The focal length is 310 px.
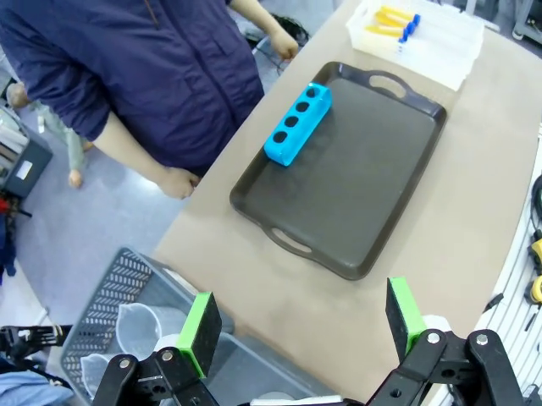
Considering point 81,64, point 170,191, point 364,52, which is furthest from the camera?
point 170,191

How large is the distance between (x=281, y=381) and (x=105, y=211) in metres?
1.81

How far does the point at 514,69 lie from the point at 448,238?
1.623 ft

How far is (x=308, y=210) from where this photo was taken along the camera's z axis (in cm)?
55.2

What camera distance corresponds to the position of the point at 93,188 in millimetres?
1959

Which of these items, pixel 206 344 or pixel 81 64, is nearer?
pixel 206 344

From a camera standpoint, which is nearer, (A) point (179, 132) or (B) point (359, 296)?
(B) point (359, 296)

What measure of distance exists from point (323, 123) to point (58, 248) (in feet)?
7.09

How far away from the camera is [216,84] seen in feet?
2.03

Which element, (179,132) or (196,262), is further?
(179,132)

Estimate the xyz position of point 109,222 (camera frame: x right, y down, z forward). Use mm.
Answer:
(-1061, 98, 1808)

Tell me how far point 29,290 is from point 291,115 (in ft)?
7.98

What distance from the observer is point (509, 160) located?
0.49m

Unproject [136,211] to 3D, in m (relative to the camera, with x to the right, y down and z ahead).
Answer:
(-0.844, 0.020, 1.784)

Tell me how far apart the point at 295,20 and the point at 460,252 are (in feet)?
6.45

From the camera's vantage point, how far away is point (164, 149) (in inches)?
26.36

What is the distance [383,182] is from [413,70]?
295 millimetres

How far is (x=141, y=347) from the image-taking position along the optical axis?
469 mm

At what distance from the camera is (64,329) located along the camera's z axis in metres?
0.93

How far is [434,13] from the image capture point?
22.96 inches

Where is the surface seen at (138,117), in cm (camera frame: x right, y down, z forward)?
(-28.2, -18.8, 58.5)

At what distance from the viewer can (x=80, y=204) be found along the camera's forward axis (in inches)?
76.42

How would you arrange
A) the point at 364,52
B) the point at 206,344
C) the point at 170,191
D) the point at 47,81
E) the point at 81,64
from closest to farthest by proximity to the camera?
the point at 206,344 < the point at 47,81 < the point at 81,64 < the point at 364,52 < the point at 170,191
